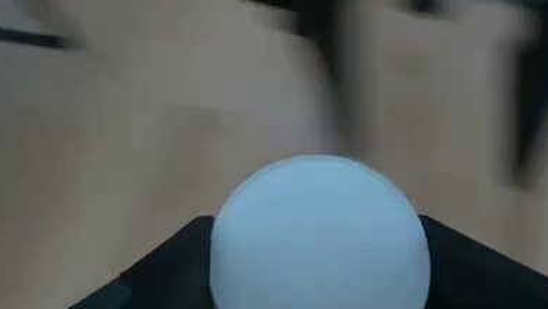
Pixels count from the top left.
### Straight-line distance, the surface at (421, 63) to the spot located at (321, 261), in inches? No need to be exact. Use a full sentence.
The distance from the surface at (421, 63) to the spot located at (321, 261) is 11 inches.

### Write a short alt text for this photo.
A pale, rounded object sits between dark gripper parts, with a blurry light brown background behind.

### Find the distance between the spot located at (321, 261) and the camera. I need it in inches. No need to be exact. Use a full sentence.
The distance between the lens and the spot located at (321, 261) is 3 inches.

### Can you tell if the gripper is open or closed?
It's hard to be sure, but its dark parts show on either side of a rounded shape, so it may be closed around it.

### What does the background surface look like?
Blurry, light brown or beige

